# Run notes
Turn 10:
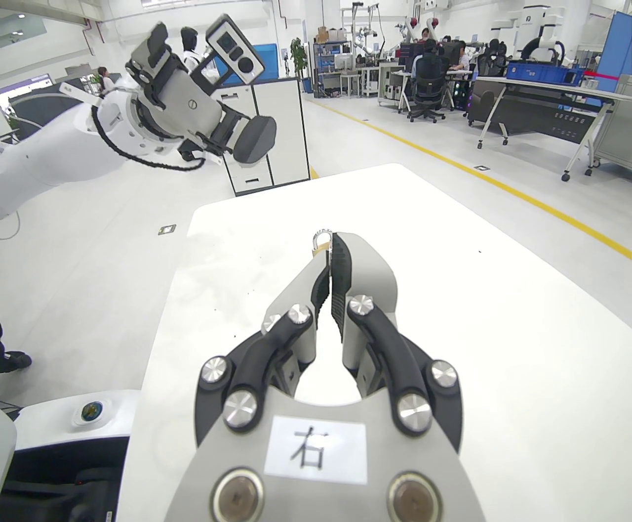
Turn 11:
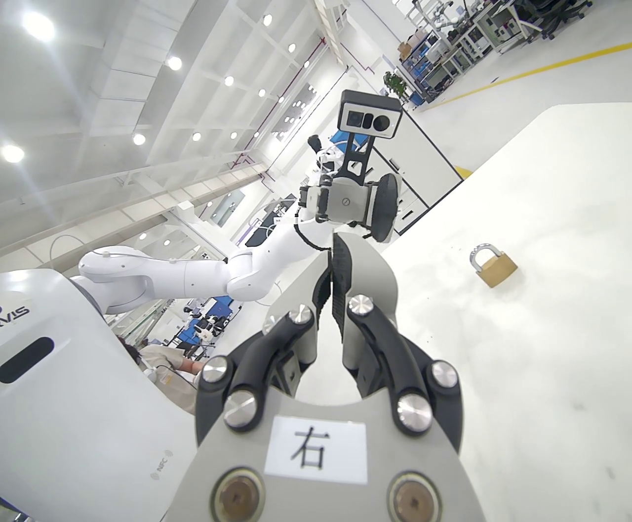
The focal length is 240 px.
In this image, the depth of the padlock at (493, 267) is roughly 1 foot.
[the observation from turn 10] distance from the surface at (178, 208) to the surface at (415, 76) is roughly 15 feet
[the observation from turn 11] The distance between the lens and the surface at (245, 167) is 22 feet.
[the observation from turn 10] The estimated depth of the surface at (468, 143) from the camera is 10 feet.
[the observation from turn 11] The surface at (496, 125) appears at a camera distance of 8 feet.
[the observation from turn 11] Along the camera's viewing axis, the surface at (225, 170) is 21 feet out.
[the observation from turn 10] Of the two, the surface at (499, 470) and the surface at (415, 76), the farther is the surface at (415, 76).
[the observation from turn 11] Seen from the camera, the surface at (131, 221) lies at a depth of 13 feet.
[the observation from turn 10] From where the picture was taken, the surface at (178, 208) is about 8 feet away.
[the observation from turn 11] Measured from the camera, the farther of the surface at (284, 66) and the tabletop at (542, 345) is the surface at (284, 66).
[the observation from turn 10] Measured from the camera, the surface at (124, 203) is 10 feet away.
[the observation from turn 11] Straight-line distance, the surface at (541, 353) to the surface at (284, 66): 24 feet.
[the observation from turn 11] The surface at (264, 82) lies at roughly 18 feet from the camera.
